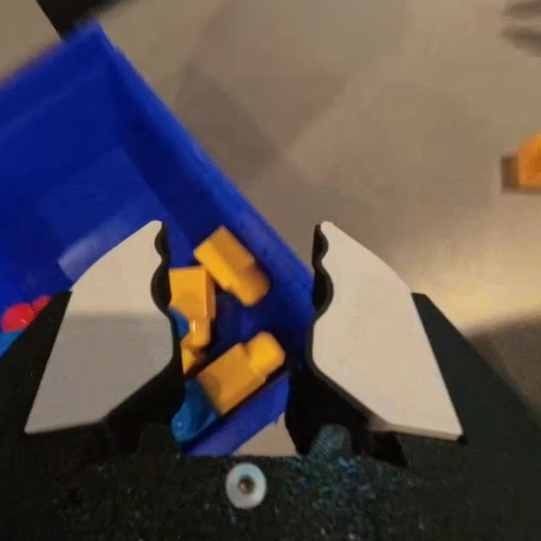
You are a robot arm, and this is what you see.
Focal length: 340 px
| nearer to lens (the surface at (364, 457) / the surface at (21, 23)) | the surface at (364, 457) |
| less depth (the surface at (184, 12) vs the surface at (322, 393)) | the surface at (322, 393) |
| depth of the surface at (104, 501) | 5 cm |
